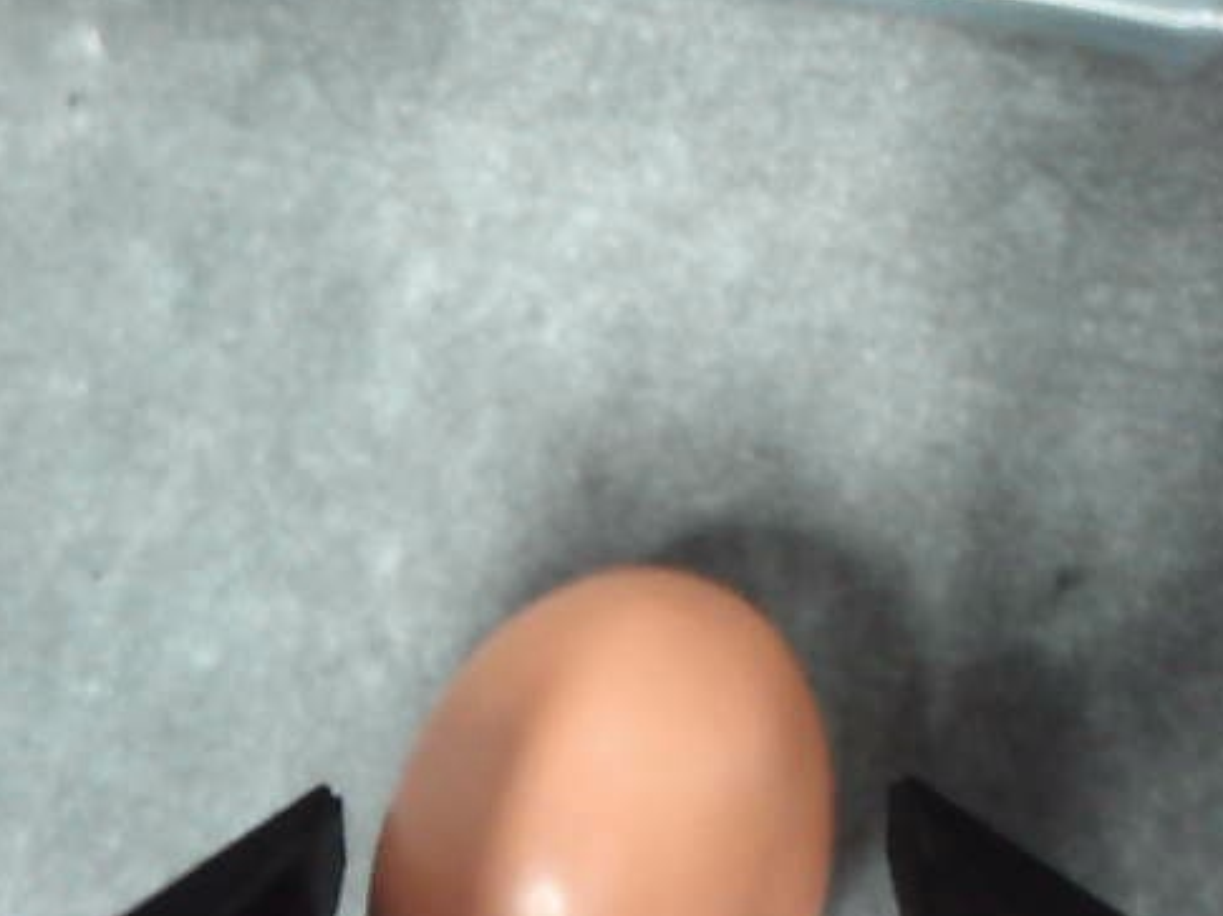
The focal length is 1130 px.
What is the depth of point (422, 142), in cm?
14.6
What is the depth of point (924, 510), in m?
0.130
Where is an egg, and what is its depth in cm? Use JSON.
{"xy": [606, 851], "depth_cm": 9.9}
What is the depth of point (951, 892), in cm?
10.2
